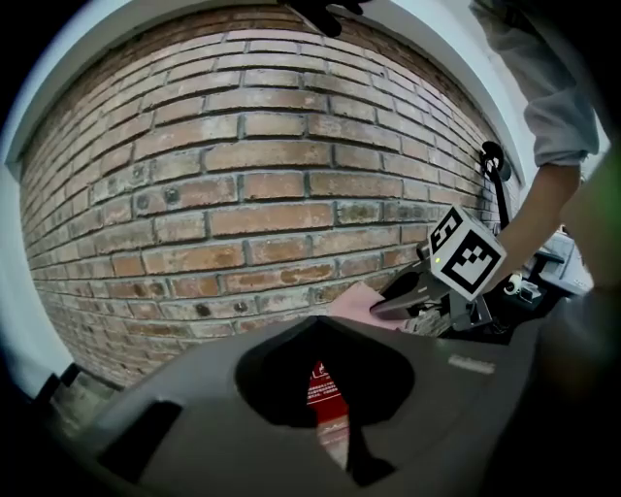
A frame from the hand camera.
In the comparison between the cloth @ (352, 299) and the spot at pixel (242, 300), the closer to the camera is the cloth @ (352, 299).
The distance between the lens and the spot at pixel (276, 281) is 0.290 metres.
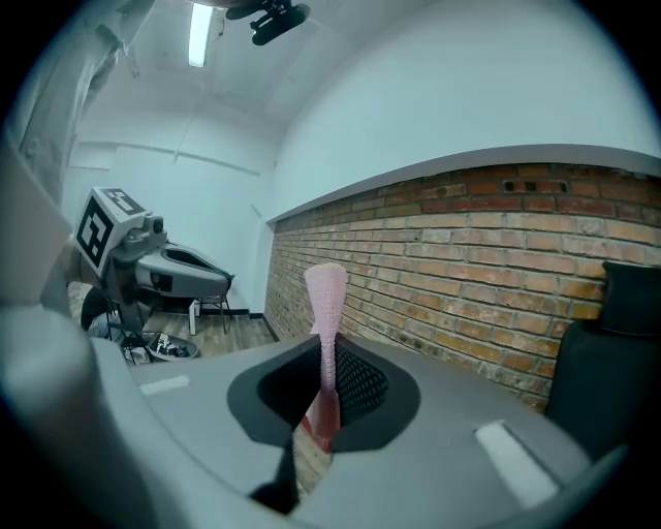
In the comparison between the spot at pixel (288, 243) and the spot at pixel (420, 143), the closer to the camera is the spot at pixel (420, 143).
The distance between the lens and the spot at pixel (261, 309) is 2.188 metres.
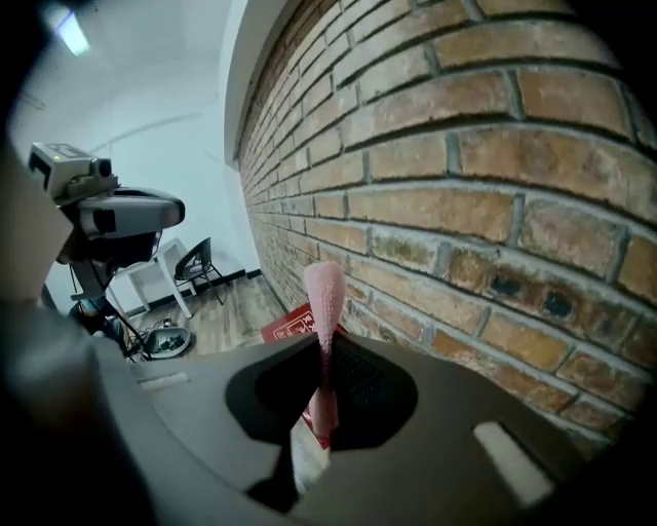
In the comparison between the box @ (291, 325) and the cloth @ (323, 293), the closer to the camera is the cloth.
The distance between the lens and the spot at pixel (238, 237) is 1.756 metres.
